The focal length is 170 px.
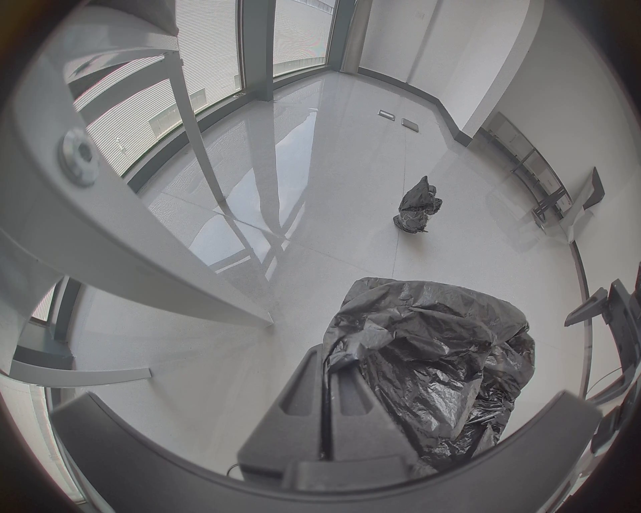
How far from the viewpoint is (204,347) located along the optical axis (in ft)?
0.98

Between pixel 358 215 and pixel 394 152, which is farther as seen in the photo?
pixel 394 152

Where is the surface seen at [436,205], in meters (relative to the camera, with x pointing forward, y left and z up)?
(0.367, -0.285, 0.129)

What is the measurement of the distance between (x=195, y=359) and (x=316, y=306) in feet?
0.97

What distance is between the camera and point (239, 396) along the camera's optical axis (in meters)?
0.27

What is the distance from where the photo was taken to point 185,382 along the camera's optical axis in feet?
0.85

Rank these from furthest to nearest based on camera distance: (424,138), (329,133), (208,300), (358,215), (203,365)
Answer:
(424,138) → (329,133) → (358,215) → (203,365) → (208,300)

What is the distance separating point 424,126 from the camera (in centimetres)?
95.1

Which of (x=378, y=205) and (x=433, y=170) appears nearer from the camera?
(x=378, y=205)

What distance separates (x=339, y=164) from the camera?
0.58m

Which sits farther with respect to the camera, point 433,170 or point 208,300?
point 433,170

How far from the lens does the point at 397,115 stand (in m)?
0.94

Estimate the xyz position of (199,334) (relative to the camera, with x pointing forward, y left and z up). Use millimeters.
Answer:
(307, 265, -168)

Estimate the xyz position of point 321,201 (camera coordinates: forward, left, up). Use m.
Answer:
(0.495, 0.000, 0.166)

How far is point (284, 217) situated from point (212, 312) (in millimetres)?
379

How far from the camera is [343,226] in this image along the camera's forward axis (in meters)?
0.47

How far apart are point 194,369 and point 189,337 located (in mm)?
70

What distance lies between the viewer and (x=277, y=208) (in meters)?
0.46

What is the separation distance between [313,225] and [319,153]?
1.099 ft

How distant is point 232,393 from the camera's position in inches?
10.70

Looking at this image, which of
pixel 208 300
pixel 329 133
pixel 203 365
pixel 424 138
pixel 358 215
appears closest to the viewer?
pixel 208 300

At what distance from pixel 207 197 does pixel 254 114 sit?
1.910 feet

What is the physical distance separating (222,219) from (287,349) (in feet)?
1.20
